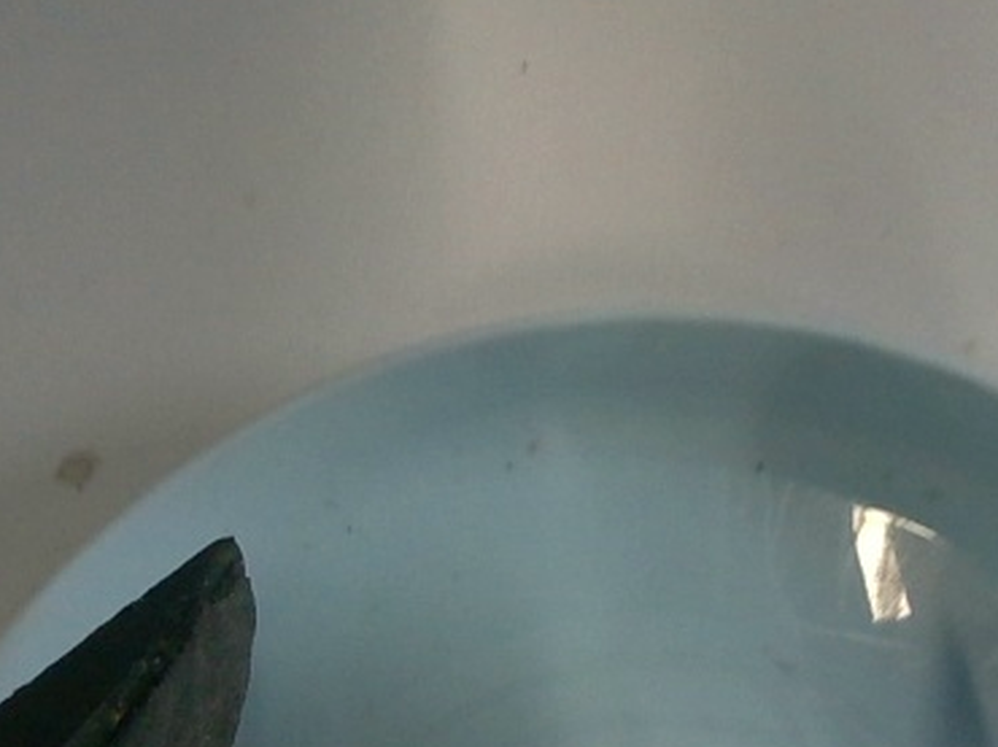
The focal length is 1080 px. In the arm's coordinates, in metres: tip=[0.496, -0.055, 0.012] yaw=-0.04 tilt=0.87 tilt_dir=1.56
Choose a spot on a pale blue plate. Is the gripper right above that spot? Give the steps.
Pale blue plate: pixel (605, 608)
Going straight down, the gripper lands at: (676, 613)
Error right in the picture ≈ -0.009 m
Error up in the picture ≈ 0.001 m
Picture right, in the arm's axes = (cos(yaw), sin(yaw)) = (cos(-0.04), sin(-0.04)) = (0.999, -0.040)
Picture up, in the arm's axes = (-sin(yaw), cos(yaw)) = (0.040, 0.999)
Move = error right × picture right + error up × picture up = -0.009 × (0.999, -0.040) + 0.001 × (0.040, 0.999) = (-0.009, 0.001) m
New position = tip + move = (0.496, -0.055) + (-0.009, 0.001) = (0.487, -0.054) m
Distance to move = √((-0.009)² + 0.001²) = 0.009 m
Lined up (within 0.02 m)? 0.009 < 0.02, so yes
